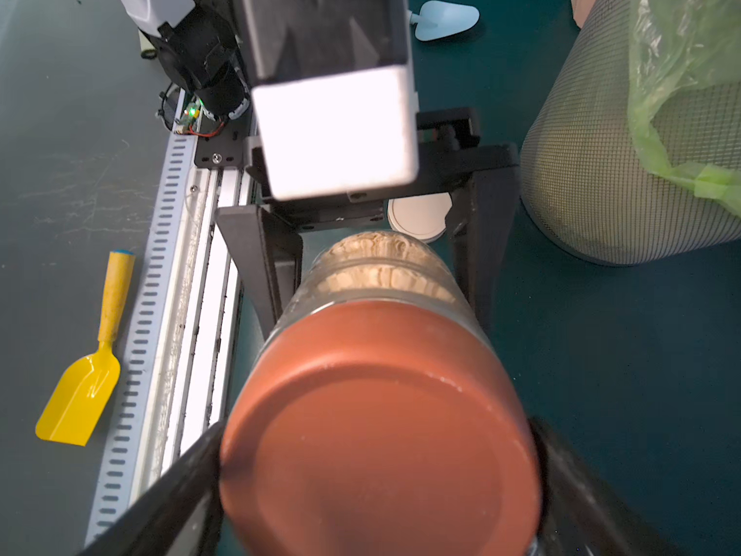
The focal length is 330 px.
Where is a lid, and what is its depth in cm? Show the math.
Position in the image: (377, 452)
Edge pixels: (225, 432), (529, 432)
Size in pixels = 529 - 225 = 304 px
Actual size: about 7.1 cm
Distance = focal length * actual size / size in pixels = 330 * 7.1 / 304 = 7.7 cm
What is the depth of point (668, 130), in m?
0.200
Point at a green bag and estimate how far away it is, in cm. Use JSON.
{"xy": [712, 32], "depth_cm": 15.4}
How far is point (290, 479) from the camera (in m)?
0.079
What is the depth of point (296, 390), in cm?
7.3
